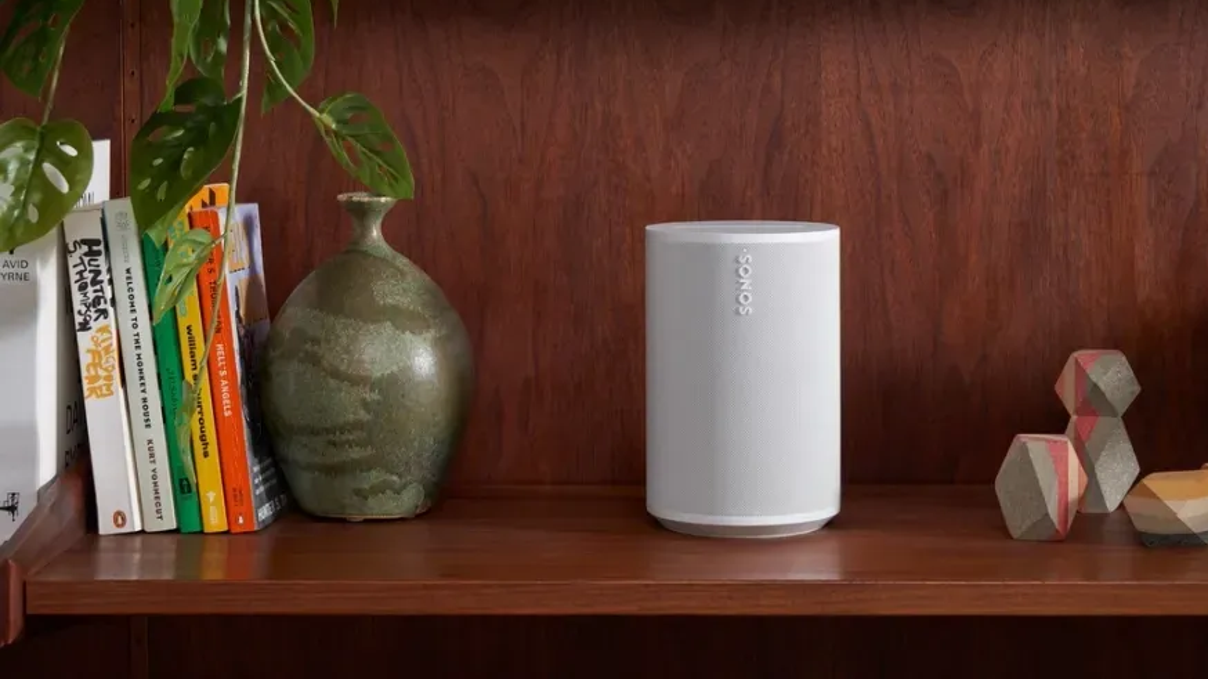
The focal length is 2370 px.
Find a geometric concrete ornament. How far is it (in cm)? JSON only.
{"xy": [1100, 422], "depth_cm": 148.0}
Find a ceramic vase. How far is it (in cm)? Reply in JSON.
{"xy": [368, 379], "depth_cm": 143.8}
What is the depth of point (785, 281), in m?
1.42
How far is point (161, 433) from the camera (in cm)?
144.7
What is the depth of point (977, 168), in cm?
158.6
